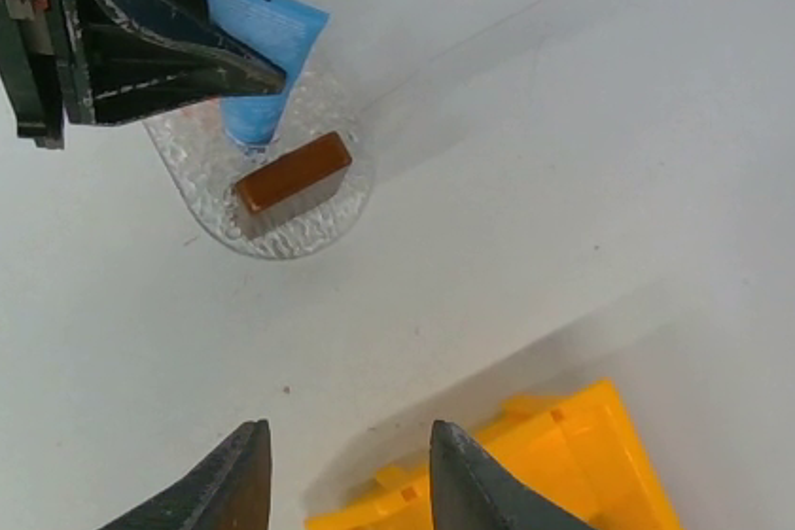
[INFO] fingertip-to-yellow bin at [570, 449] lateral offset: Right 13.4 centimeters
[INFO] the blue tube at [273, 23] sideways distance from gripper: Left 2.8 centimeters
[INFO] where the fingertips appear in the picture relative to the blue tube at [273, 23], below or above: Below
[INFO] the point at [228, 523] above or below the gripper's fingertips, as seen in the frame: Below
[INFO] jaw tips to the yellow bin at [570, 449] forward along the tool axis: 15.8 centimeters
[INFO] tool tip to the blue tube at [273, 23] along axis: 17.8 centimeters
